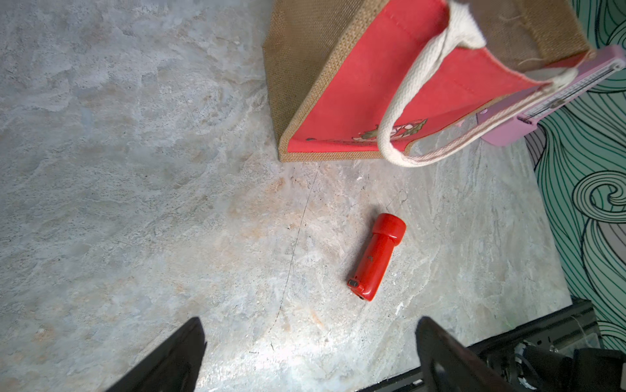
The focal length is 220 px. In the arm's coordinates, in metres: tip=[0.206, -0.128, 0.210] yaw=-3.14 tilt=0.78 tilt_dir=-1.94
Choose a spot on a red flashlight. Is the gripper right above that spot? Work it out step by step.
Red flashlight: pixel (390, 227)
Spot straight below the gripper: (255, 280)
Gap right in the picture ≈ 0.185 m
Gap up in the picture ≈ 0.067 m
Picture right, in the arm's axes = (cos(yaw), sin(yaw)) = (cos(-3.14), sin(-3.14)) = (-1.000, -0.002)
Picture up, in the arm's axes = (-sin(yaw), cos(yaw)) = (0.002, -1.000)
Move = gap right · picture right + gap up · picture up = 0.185 · (-1.000, -0.002) + 0.067 · (0.002, -1.000) = (-0.185, -0.067) m
Goal = tip + move = (0.206, -0.128) + (-0.185, -0.067) = (0.021, -0.195) m
Length of the move = √((-0.185)² + (-0.067)²) = 0.197 m
Lined up (within 0.02 m)? 0.197 ≥ 0.02, so no
